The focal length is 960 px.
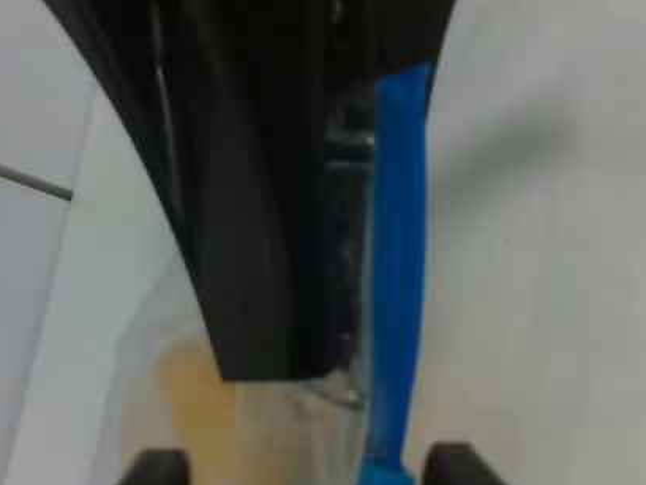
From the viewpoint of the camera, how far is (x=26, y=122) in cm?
57.7

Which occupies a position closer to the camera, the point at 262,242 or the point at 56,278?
the point at 262,242

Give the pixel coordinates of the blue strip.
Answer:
(397, 293)

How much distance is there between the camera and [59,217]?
587 mm

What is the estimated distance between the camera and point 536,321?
9.55 inches

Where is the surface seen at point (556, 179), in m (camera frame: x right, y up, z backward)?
(0.060, 0.016, -0.254)

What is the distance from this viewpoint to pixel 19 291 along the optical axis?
0.56 m

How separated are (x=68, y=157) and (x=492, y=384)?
410 millimetres

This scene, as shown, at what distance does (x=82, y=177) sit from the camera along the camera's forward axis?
59.6 cm

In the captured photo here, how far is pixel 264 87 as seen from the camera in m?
0.11

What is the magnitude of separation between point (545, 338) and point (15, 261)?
403 millimetres

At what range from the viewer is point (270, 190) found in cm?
11.6

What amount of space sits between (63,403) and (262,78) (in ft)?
1.38

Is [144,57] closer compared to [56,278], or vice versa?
[144,57]

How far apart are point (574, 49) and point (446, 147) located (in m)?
0.05

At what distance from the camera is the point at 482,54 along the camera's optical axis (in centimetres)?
29.8

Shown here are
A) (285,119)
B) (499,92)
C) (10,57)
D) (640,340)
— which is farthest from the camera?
(10,57)

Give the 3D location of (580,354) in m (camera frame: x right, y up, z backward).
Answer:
(0.060, -0.026, -0.228)
